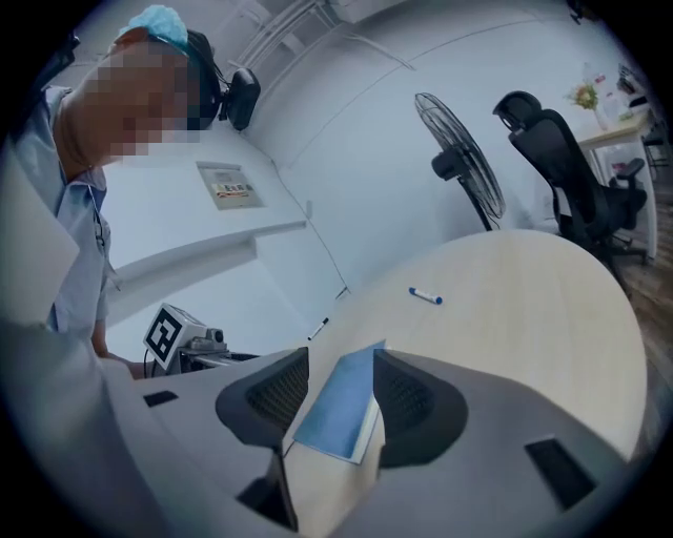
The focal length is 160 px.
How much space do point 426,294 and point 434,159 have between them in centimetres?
86.3

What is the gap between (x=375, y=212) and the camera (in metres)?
1.43

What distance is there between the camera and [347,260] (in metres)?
1.69

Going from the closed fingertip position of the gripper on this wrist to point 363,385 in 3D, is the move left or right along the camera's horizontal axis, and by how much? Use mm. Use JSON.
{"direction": "right", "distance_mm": 49}

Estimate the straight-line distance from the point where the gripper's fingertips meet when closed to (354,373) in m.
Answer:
0.25

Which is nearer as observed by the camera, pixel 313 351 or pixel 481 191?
pixel 313 351

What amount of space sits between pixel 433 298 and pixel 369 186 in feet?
4.33

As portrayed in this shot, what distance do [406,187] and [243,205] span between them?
138.2 centimetres

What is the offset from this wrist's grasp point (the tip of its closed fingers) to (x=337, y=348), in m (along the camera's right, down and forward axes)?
(-0.003, 0.184, 0.339)

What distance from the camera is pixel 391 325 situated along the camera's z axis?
0.39m

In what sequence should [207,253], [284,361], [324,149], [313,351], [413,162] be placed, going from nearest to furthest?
[284,361]
[313,351]
[207,253]
[413,162]
[324,149]

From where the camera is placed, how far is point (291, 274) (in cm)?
120.5

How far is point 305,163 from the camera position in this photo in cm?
149.0

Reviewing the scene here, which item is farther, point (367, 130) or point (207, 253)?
point (367, 130)

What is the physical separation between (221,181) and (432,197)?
178.6cm

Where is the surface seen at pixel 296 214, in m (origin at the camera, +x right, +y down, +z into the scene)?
(-0.447, -0.545, 1.518)

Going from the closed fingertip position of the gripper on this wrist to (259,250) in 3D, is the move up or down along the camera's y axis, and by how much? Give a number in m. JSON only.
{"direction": "up", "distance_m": 0.190}

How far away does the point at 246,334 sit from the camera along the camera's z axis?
82.6cm

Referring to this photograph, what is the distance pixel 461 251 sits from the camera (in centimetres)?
47.5

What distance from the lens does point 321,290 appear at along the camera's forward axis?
4.496 feet

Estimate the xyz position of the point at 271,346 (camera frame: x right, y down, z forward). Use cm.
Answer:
(-43.6, 49.1, 90.6)

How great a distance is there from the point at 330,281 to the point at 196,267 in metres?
1.10

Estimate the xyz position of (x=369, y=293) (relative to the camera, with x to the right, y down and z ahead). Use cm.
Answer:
(13.6, 11.5, 72.8)

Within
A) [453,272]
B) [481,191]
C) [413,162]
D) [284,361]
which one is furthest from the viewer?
[413,162]

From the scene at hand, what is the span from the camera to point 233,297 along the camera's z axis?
34.31 inches

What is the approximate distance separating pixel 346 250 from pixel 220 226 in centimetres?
115.9

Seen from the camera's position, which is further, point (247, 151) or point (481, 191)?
point (247, 151)
